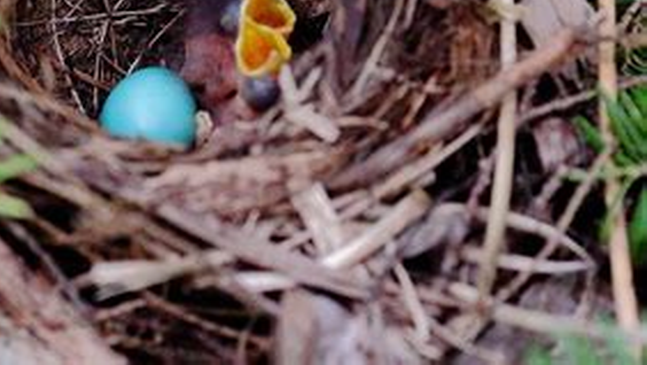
> Depth of pixel 308,191 from the viewer? Use centimetres. Just the number.
43.5
> Relative to the camera, is the stick at 462,111 nearer than the blue egg at 152,109? (yes/no)
Yes.
> Distance from camera to the twig at 505,111: does it exceed 30 centimeters? (yes/no)
Yes.
